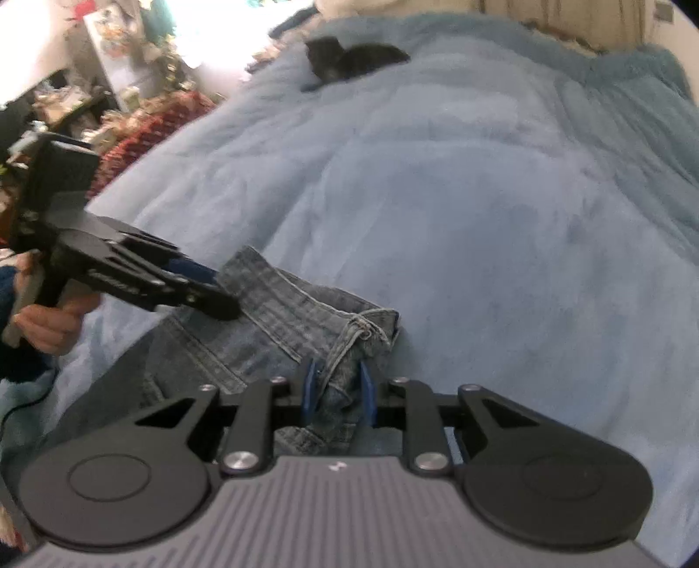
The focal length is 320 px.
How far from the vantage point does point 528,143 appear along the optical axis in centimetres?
31.2

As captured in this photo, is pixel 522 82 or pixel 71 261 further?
pixel 522 82

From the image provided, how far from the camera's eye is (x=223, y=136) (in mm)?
637

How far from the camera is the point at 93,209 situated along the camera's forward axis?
0.56 m

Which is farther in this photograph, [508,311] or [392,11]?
[392,11]

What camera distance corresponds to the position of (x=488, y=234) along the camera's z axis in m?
0.20

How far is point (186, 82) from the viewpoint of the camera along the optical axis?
7.741 ft

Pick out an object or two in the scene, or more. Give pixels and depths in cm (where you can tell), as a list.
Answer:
- black cat (349, 57): 83.5 cm
- beige curtains (568, 22)

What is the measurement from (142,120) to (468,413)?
72.18 inches

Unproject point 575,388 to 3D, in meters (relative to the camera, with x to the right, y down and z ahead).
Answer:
(0.125, 0.053, 0.128)

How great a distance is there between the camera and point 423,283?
197 millimetres

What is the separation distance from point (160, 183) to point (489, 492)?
0.66 m

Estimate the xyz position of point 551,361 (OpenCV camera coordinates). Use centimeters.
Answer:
(11.4, 3.9, 14.0)

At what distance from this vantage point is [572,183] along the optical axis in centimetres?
24.6

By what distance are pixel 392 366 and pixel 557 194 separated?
0.697ft

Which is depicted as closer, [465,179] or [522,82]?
[465,179]

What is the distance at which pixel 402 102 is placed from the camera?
48.6cm

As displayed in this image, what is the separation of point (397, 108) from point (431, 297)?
1.358 feet
